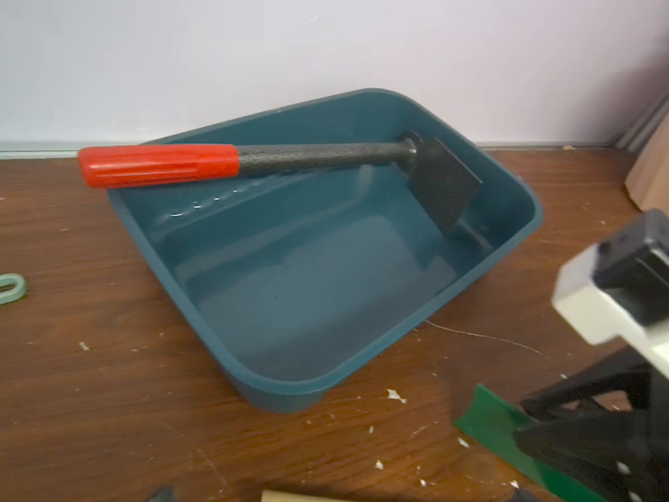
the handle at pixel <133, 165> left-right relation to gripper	left
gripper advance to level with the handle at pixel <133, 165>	21.1cm
